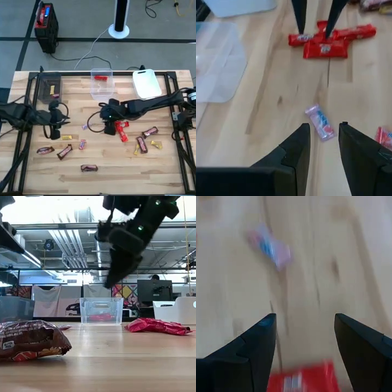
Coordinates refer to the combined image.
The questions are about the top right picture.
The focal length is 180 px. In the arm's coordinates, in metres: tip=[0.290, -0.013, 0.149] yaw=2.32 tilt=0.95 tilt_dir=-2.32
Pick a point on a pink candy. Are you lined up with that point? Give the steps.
Pink candy: pixel (319, 122)
Spot straight below the gripper: (328, 178)
Error right in the image ~ -0.009 m
Error up in the image ~ 0.080 m
Image right, in the arm's axes = (cos(yaw), sin(yaw)) = (cos(2.32), sin(2.32)) = (-0.681, 0.732)
Image up, in the arm's axes = (-sin(yaw), cos(yaw)) = (-0.732, -0.681)
Move = error right * image right + error up * image up = -0.009 * (-0.681, 0.732) + 0.080 * (-0.732, -0.681) = (-0.052, -0.061) m
Target = tip + move = (0.290, -0.013) + (-0.052, -0.061) = (0.238, -0.074) m
Distance to move = sqrt((-0.052)**2 + (-0.061)**2) = 0.080 m
Lined up (within 0.02 m)? 0.080 >= 0.02, so no
